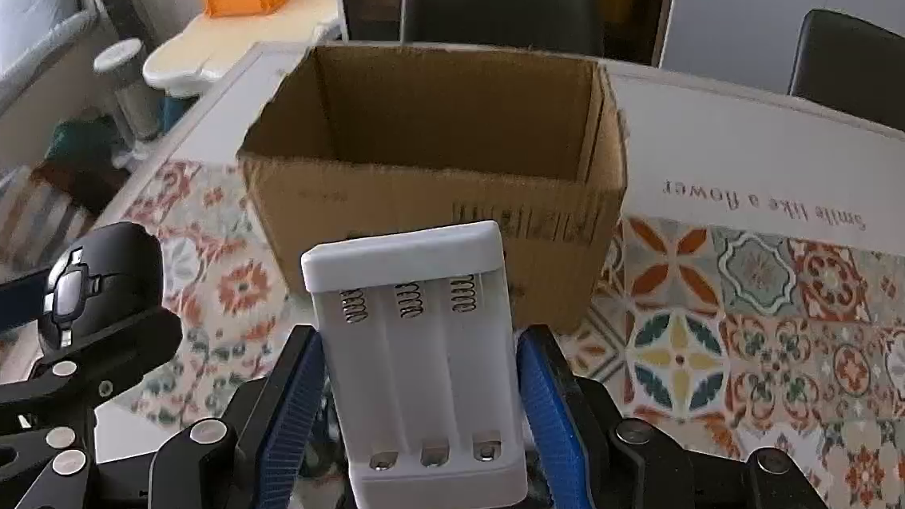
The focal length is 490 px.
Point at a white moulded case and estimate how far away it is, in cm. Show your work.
Location: (410, 310)
Edge pixels: (331, 385), (514, 361)
Apparent size = √((514 − 331)² + (385 − 361)²) = 185 px
True size ≈ 4.6 cm
Depth = focal length × true size / apparent size = 490 × 4.6 / 185 = 12.2 cm
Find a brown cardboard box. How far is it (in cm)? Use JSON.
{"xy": [375, 141], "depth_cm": 43.3}
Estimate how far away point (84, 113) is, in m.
1.700
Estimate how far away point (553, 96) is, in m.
0.364
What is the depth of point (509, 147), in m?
0.410
